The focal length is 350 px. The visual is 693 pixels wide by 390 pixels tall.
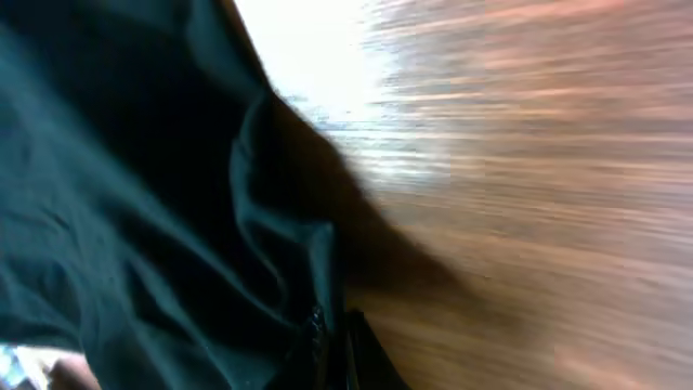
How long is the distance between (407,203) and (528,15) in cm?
4.8

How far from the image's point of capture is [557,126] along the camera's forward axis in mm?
68

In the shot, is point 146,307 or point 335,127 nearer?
point 335,127

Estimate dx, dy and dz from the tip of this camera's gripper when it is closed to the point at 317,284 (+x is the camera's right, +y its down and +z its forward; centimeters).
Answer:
(-0.7, -0.8, 0.9)

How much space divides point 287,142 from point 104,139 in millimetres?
74

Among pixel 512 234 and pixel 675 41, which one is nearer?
pixel 675 41

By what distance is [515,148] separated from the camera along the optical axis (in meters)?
0.074

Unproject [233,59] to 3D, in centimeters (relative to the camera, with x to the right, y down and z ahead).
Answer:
(-3.1, -3.9, 10.0)

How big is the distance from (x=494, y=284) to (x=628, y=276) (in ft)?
0.088

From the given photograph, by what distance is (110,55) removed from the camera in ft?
0.394

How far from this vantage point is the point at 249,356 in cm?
12.2

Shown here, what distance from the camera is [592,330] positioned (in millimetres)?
78

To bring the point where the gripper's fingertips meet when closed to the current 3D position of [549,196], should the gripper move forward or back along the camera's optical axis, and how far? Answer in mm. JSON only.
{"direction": "back", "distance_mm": 22}

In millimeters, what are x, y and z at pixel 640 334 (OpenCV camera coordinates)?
(62, 29, 73)

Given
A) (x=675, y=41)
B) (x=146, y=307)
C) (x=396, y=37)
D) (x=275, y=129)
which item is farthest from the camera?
(x=146, y=307)

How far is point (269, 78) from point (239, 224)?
4.6 cm

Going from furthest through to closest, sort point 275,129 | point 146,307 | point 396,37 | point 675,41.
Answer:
point 146,307
point 275,129
point 396,37
point 675,41

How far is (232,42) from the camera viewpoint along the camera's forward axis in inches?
3.97

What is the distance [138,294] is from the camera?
15.5 centimetres

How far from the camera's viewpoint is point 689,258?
0.064 metres

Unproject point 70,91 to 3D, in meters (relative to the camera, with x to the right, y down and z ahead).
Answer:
(-0.101, -0.038, 0.129)

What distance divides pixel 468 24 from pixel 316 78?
0.040 m

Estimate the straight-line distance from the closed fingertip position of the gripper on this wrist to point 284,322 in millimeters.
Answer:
29

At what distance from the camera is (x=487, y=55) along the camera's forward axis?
70 millimetres

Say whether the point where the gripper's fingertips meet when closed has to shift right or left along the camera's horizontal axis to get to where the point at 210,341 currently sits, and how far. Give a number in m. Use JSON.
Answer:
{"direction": "left", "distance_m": 0.049}

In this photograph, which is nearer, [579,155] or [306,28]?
[579,155]
